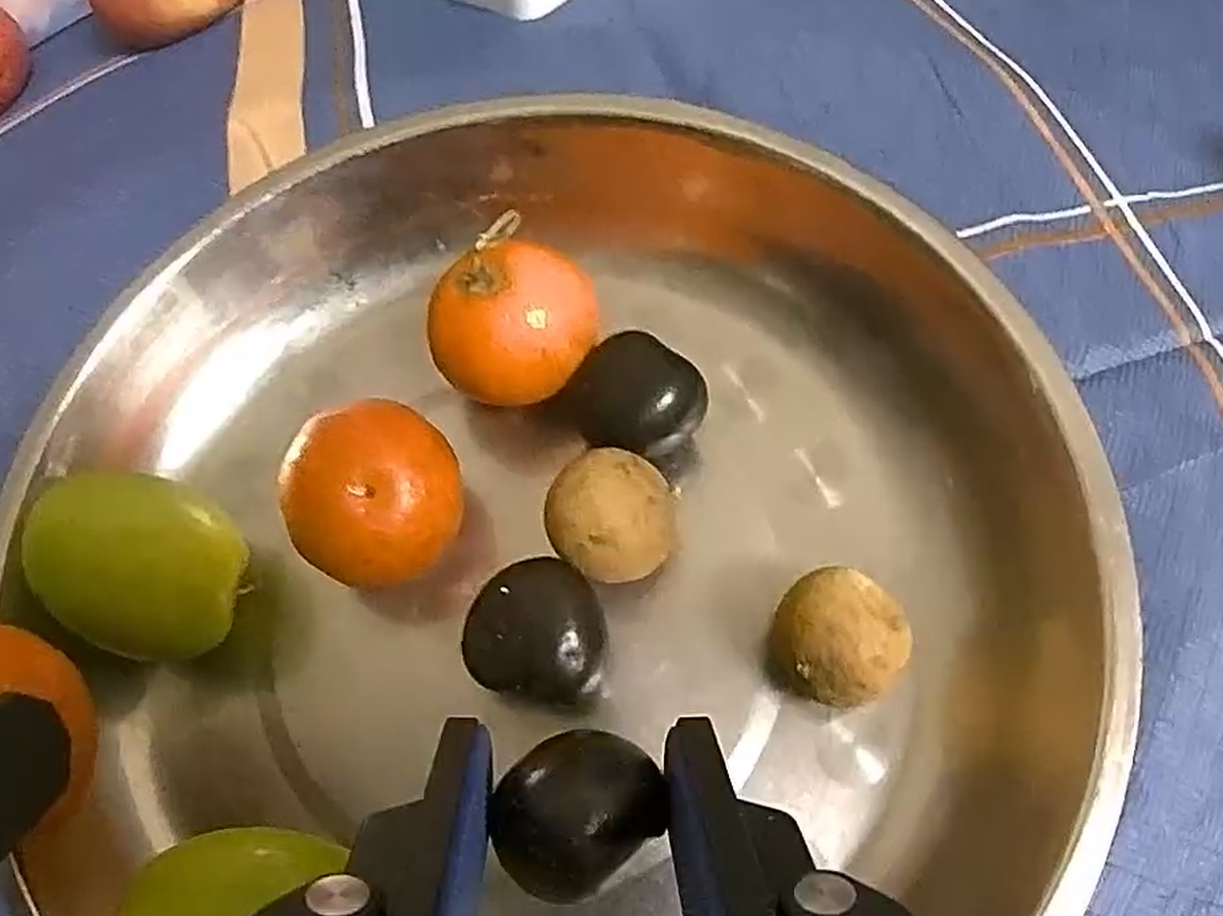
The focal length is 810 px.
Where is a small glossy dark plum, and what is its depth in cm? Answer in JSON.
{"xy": [575, 811], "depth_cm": 10.4}
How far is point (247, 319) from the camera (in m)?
0.18
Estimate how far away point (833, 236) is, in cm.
15.9
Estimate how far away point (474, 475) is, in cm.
17.4
